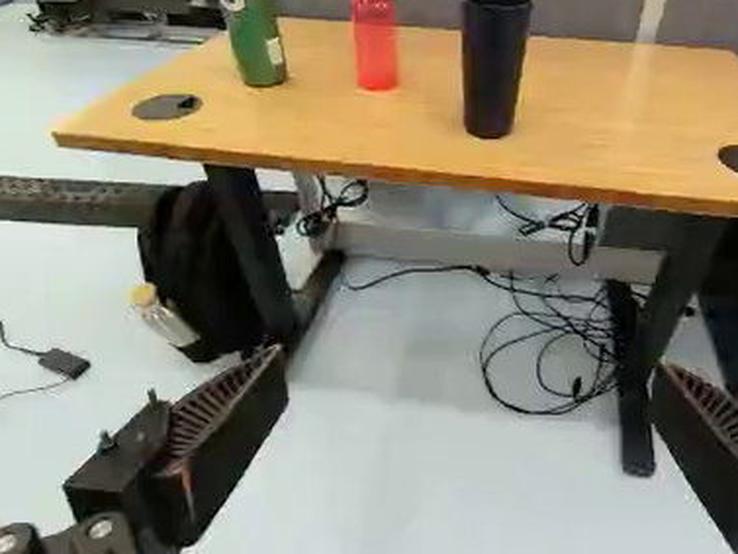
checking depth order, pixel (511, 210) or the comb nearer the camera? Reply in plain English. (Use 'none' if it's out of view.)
none
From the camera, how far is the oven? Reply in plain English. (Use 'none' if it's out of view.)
none
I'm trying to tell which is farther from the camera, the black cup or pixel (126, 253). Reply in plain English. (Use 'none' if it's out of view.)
I think pixel (126, 253).
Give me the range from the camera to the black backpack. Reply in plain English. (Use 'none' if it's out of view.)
Looks like 1178 millimeters.
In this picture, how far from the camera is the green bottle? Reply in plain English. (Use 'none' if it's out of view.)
About 726 millimeters from the camera.
